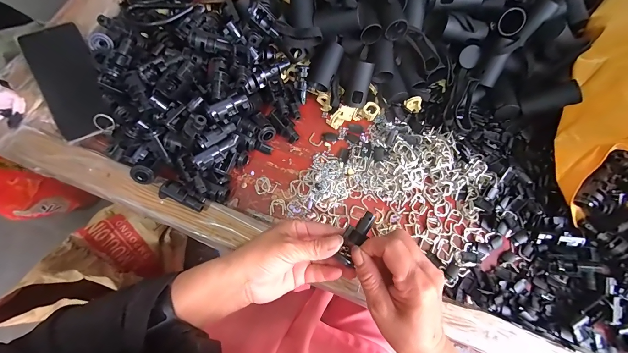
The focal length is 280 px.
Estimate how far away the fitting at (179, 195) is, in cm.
33.8
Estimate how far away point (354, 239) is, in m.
0.254
